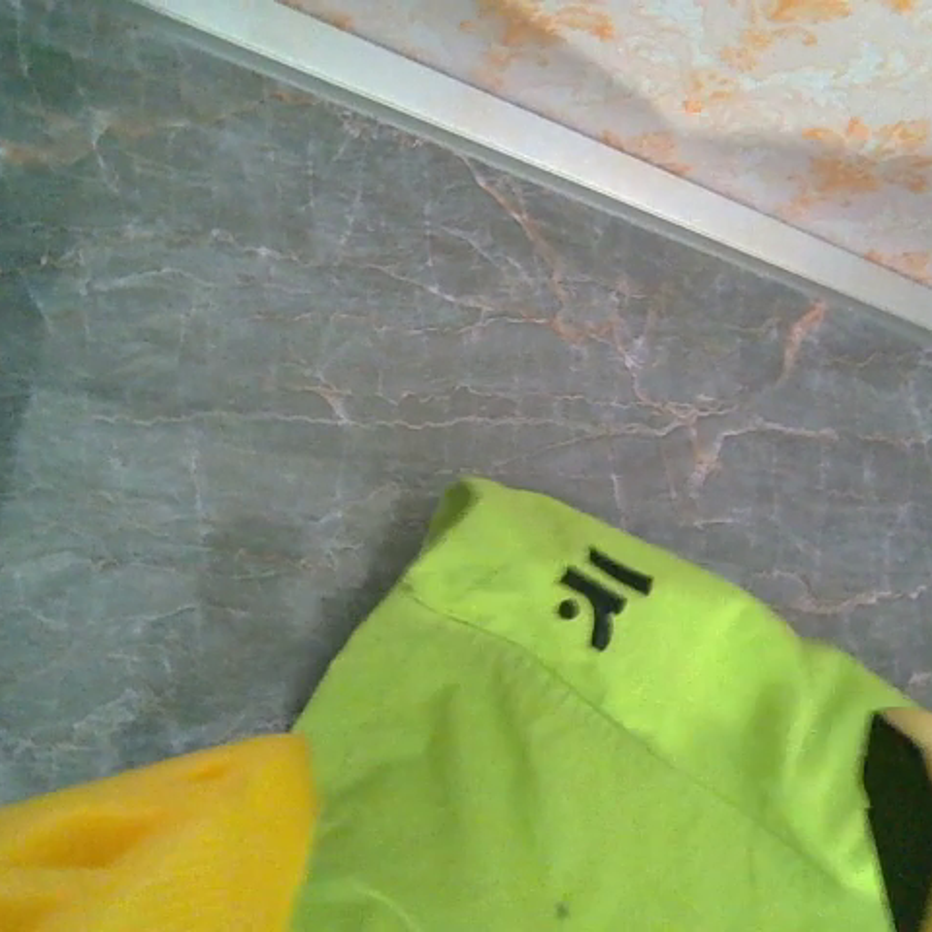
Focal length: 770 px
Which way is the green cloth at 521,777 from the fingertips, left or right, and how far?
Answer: Left by 1.9 centimetres
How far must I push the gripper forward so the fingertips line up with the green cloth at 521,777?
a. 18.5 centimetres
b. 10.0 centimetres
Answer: b
